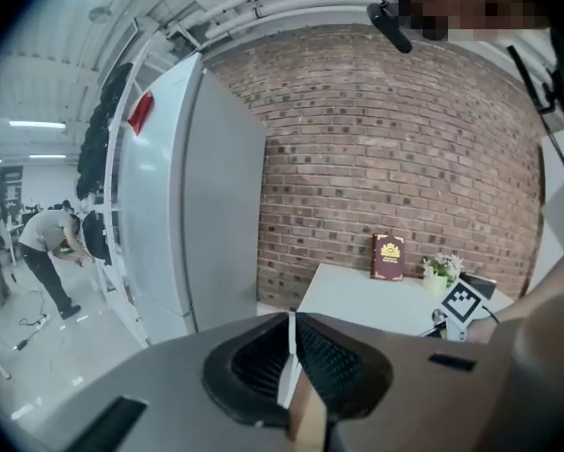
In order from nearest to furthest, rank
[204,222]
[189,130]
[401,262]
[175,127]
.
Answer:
[175,127] < [189,130] < [204,222] < [401,262]

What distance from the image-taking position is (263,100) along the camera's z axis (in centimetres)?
86.3

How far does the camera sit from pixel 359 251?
0.76 metres

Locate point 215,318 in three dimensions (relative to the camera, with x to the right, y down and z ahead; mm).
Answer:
(-296, 401, 571)

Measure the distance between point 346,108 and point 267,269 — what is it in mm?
1091

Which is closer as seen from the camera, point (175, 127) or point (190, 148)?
point (175, 127)

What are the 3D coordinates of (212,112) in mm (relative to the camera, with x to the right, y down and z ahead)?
(-242, -393, 436)

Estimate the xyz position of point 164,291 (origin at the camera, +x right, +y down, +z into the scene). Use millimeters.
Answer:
(-385, 207, 404)

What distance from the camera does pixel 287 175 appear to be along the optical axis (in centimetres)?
86.2

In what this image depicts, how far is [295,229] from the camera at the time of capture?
877mm

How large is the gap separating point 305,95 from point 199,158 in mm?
783

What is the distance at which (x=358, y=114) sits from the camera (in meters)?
0.68

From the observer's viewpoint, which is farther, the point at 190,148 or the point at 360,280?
the point at 360,280

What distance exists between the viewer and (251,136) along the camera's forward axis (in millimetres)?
684

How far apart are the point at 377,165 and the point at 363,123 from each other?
25.2cm

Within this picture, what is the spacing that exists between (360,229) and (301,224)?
330 millimetres

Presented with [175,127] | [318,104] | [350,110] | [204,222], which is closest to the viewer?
[175,127]

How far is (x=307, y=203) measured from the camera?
2.746ft

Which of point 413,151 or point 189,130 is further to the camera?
point 413,151

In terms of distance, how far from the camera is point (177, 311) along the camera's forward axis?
1.313 ft

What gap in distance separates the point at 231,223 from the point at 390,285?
78.6 centimetres

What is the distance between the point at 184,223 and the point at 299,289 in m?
0.75

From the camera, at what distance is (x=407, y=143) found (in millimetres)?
608
